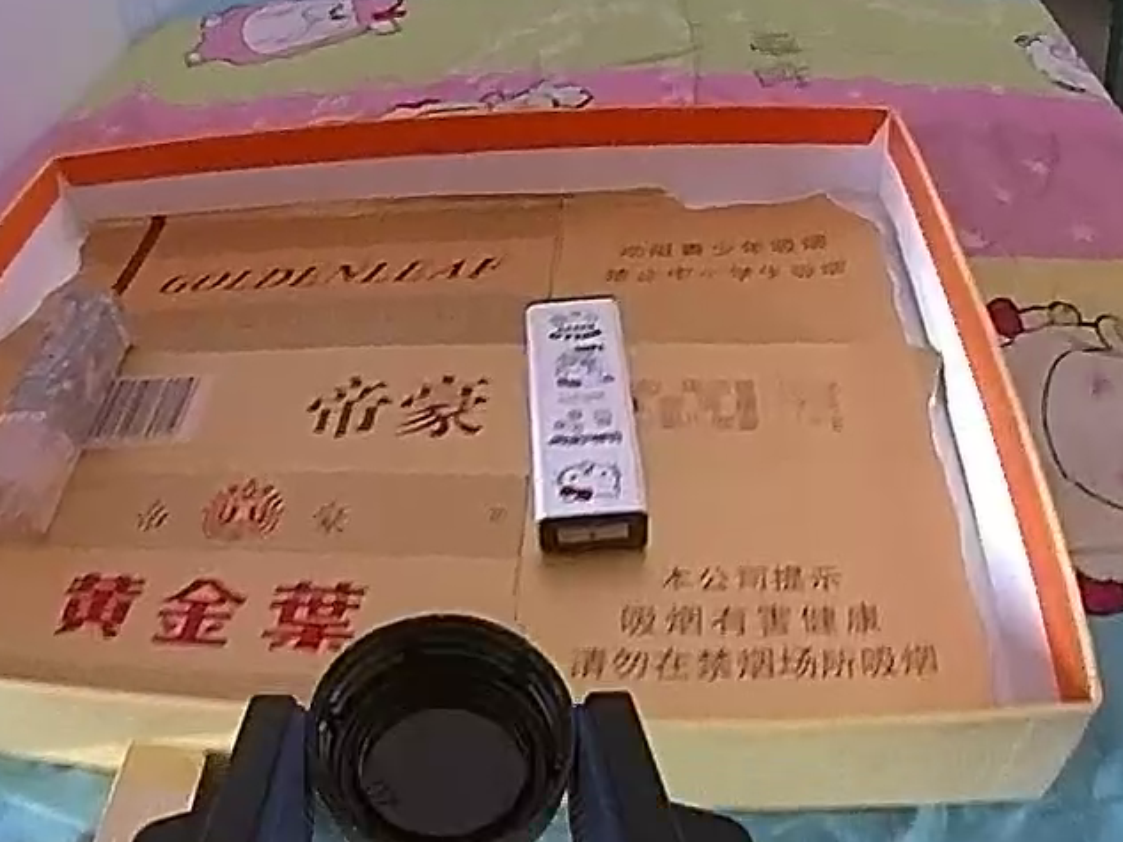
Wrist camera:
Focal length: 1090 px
The white lighter doesn't move. Which way, right or left, does the brown printed cardboard at <387, 481> need to travel in the image to reach it? Answer in JSON.
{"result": "right"}

When the black cap at <444, 748> is the comparison point, does the white lighter sit farther from the camera or closer to it? Answer in JSON.
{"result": "farther"}

is the white lighter more than 10 millimeters across
Answer in JSON.
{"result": true}

Seen from the camera, does the black cap at <444, 748> have to move closer or farther to get over to the brown printed cardboard at <387, 481>? Answer in JSON.
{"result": "farther"}

